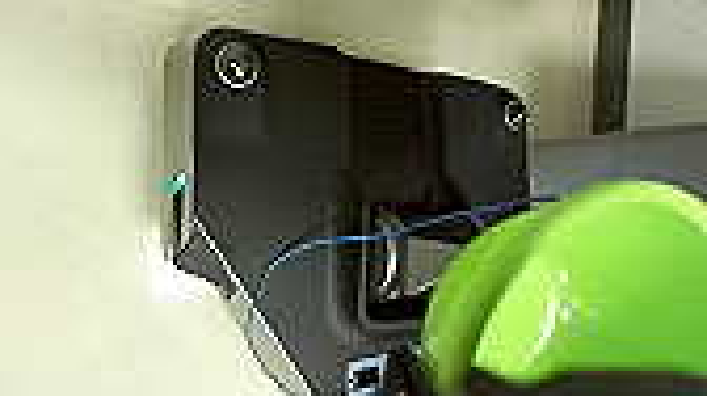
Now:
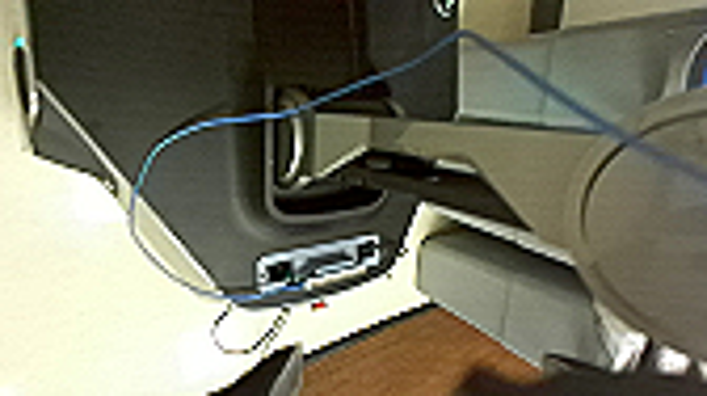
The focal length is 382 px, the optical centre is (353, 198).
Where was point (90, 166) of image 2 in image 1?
[215, 276]
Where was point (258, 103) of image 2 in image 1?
[356, 222]
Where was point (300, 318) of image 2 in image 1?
out of view
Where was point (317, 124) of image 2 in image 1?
[410, 248]
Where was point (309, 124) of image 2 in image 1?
[402, 247]
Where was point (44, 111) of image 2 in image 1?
[193, 238]
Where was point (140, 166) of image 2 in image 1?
[259, 281]
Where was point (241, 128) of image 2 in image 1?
[341, 245]
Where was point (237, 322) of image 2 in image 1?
out of view
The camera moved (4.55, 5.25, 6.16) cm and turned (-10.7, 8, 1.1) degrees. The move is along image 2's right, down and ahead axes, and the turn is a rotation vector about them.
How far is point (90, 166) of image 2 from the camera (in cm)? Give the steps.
Match in image 1: (215, 276)
Lens distortion: small
With the camera's turn undone = (215, 276) rotated by (10.7, -8, -1.1) degrees = (156, 209)
Parallax in x = 156 - 90 = 66 px
Pixels from centre = 156 - 353 = -197 px
Depth = (focal length * move right - pixels from centre * move ahead) / parallax = (382 * 4.55 - (-197) * 6.16) / 66 = (1738.1 - (-1213.52)) / 66 = 2951.62 / 66 = 44.7 cm
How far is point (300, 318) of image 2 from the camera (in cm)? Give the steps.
Match in image 1: out of view, so can't triangulate
Depth by eye: about 100.2 cm
